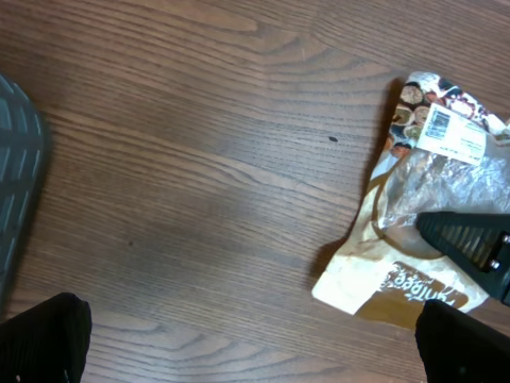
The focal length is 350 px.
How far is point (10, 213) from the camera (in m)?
0.232
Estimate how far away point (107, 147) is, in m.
0.299
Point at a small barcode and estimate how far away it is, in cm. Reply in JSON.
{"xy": [439, 121], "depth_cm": 28.8}
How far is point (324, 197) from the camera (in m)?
0.319
